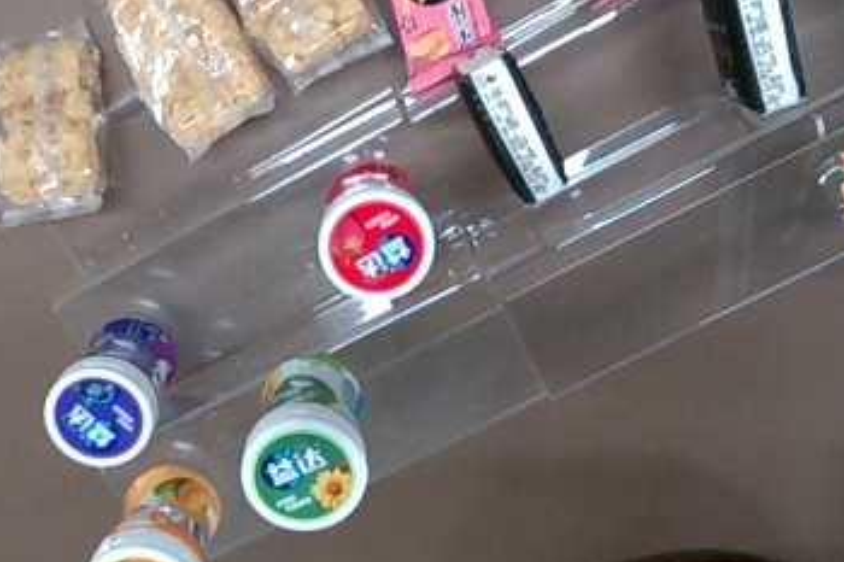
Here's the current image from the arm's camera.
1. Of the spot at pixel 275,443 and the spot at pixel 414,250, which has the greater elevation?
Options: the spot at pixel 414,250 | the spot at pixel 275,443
the spot at pixel 275,443
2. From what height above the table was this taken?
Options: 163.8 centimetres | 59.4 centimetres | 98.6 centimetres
59.4 centimetres
